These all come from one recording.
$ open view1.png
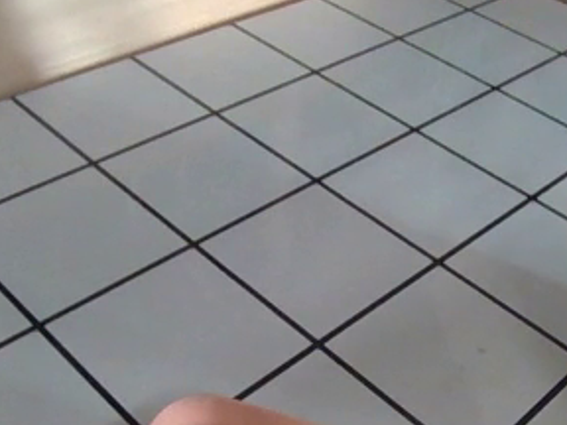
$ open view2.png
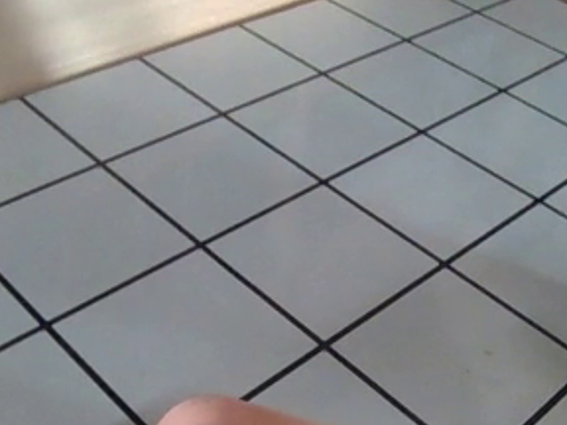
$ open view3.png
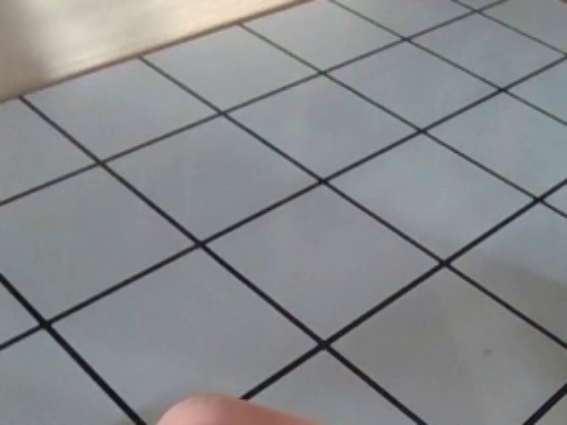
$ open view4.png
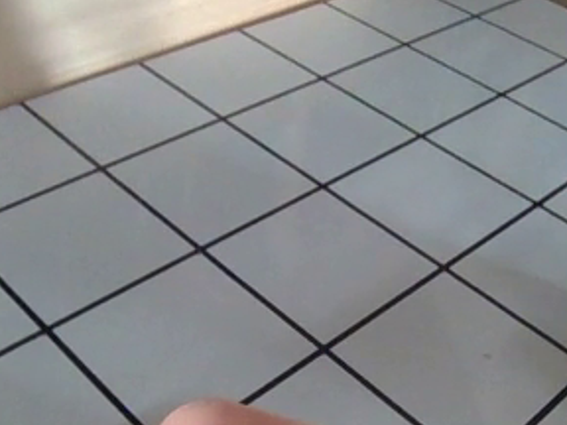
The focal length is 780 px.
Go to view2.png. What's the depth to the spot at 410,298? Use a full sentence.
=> The spot at 410,298 has a depth from the camera of 17 in.
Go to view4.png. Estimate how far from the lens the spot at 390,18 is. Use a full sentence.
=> The distance from the camera to the spot at 390,18 comes out to 28 in.
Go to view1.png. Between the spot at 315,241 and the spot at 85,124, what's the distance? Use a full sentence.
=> The actual distance between the spot at 315,241 and the spot at 85,124 is close to 7 in.
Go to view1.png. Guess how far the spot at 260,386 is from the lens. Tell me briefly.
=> The spot at 260,386 is at a depth of 15 in.
